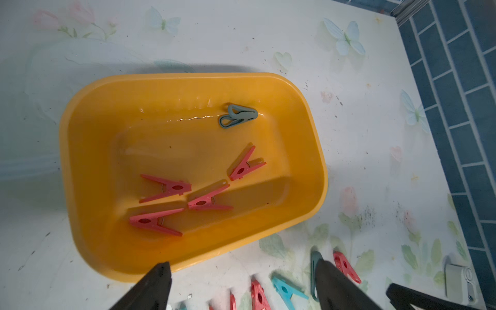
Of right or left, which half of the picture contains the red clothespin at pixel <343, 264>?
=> right
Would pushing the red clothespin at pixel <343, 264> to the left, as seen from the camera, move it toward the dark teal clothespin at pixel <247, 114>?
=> yes
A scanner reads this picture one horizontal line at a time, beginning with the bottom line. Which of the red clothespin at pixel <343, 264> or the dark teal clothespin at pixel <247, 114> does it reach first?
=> the red clothespin
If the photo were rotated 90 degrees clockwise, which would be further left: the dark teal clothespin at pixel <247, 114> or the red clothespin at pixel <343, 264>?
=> the red clothespin
